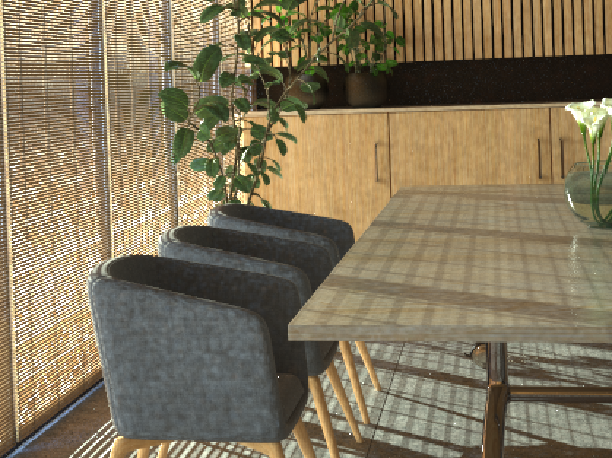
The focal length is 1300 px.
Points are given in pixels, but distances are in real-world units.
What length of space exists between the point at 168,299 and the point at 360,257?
0.70 m

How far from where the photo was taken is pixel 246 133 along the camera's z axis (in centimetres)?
1043

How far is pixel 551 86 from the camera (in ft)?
35.5

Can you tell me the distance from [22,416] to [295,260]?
4.42 ft

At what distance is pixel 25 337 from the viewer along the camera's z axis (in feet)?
18.3

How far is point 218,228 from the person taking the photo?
18.0ft

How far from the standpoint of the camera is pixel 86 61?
21.1ft

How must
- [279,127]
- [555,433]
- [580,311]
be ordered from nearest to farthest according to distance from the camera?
[580,311], [555,433], [279,127]

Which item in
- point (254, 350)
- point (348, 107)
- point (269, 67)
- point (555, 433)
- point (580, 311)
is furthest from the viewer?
point (348, 107)

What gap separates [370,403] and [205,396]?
226 centimetres

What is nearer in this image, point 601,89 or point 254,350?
point 254,350

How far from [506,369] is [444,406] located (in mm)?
2286

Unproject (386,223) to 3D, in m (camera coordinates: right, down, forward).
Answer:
(0.32, -0.02, 5.30)

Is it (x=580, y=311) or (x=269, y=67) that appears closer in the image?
(x=580, y=311)

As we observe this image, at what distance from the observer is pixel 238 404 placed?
4.03 meters

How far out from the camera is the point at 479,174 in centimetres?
1021

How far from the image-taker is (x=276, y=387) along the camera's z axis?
4014 millimetres

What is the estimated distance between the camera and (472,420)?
585 cm

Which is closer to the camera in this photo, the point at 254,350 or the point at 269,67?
the point at 254,350

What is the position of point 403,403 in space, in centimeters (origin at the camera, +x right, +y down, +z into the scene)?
(45, 80, 618)

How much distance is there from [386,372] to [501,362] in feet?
9.80

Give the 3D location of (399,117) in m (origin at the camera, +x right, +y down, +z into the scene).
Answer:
(0.73, -0.88, 10.24)

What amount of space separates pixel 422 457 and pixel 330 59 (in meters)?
6.02
